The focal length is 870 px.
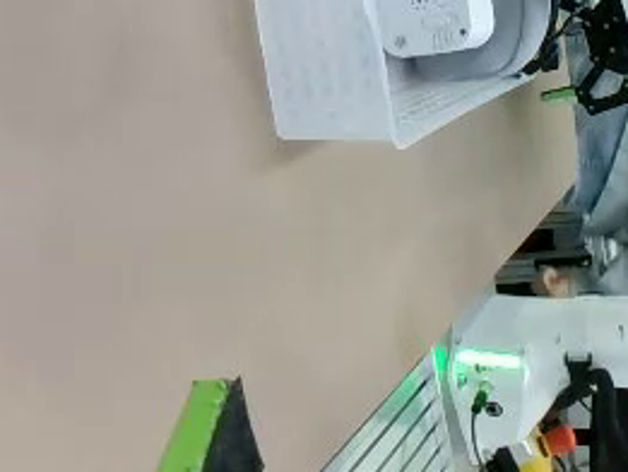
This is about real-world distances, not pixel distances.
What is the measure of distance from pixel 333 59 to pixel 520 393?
670 mm

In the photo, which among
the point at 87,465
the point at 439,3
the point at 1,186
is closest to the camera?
the point at 1,186

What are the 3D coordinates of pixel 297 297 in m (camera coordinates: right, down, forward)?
(-0.010, 0.035, 0.490)

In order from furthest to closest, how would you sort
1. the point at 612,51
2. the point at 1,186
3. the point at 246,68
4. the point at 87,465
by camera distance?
the point at 612,51
the point at 246,68
the point at 87,465
the point at 1,186

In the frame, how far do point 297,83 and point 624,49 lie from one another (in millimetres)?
505

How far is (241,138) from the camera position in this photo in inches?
17.62

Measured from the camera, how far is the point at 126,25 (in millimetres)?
371

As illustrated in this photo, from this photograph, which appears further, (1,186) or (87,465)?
(87,465)

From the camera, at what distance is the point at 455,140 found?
709mm

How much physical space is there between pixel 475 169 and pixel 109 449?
18.65 inches

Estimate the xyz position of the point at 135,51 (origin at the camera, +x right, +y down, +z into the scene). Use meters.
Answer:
(-0.080, -0.080, 0.376)

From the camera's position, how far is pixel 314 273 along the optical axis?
504 mm

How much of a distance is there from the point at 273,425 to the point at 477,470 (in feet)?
2.331

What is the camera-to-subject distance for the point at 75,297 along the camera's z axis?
0.343 meters

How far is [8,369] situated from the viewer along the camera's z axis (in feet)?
1.017

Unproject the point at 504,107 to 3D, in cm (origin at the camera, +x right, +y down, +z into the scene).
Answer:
(18.4, -12.4, 82.7)

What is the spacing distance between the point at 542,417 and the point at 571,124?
0.391 metres

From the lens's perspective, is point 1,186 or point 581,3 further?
point 581,3

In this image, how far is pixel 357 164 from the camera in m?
0.554

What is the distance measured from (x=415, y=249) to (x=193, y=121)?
10.32 inches

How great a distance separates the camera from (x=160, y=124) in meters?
0.390

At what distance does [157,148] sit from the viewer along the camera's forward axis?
1.273 ft
